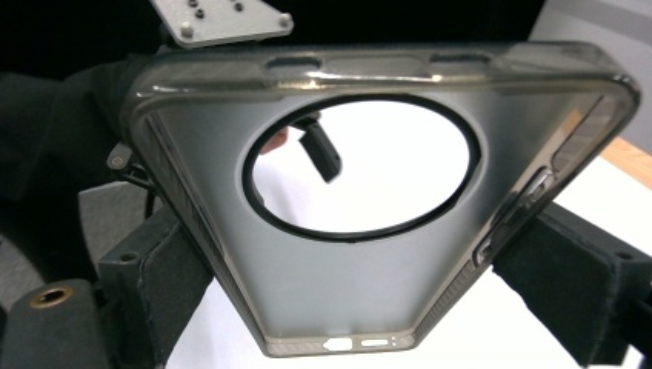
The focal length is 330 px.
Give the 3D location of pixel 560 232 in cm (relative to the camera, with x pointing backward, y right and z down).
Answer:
(-7.1, 5.1, 1.0)

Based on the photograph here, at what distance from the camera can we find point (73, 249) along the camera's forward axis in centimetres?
43.8

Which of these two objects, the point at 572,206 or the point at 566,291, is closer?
the point at 566,291

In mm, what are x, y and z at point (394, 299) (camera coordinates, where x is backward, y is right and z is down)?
(-111, 23, 38)

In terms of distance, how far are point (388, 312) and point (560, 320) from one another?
6.1 cm

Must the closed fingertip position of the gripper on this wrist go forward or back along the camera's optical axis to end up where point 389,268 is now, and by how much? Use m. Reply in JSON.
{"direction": "back", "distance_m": 0.021}

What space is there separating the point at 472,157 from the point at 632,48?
5.325 feet

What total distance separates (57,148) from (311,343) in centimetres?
24.7

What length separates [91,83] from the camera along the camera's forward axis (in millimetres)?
243

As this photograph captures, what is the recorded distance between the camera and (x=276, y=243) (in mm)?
80

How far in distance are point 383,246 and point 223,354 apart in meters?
0.215

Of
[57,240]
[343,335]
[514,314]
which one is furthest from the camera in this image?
[57,240]

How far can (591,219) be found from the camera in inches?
13.22

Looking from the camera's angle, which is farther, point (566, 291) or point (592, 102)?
point (566, 291)

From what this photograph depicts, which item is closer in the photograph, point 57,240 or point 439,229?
point 439,229

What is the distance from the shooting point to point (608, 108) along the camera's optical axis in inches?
1.98

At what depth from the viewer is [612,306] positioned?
6.2 centimetres

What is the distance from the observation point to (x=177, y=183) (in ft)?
0.201

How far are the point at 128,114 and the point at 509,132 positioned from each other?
2.37 inches

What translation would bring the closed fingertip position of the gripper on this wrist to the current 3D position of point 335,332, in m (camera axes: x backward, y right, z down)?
(-0.037, -0.004, 0.058)

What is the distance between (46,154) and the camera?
257 millimetres

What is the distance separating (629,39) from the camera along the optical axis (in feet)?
3.875

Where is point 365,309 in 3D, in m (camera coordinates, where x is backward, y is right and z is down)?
(-0.120, 0.015, 0.045)

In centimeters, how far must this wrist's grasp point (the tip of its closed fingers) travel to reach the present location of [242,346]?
19.1

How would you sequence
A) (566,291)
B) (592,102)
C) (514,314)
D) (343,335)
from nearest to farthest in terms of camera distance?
(592,102) → (566,291) → (343,335) → (514,314)

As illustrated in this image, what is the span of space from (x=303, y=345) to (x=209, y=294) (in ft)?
0.506

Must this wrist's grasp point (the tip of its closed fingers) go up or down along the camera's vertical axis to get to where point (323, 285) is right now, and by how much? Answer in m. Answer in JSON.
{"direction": "down", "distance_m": 0.021}
